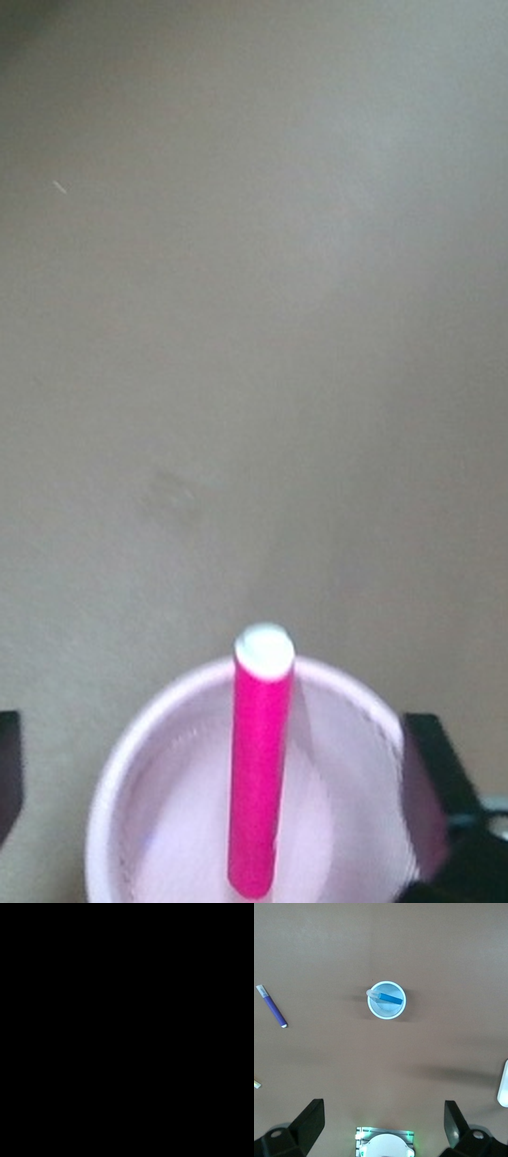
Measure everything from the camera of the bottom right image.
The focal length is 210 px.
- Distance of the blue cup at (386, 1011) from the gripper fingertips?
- about 412 millimeters
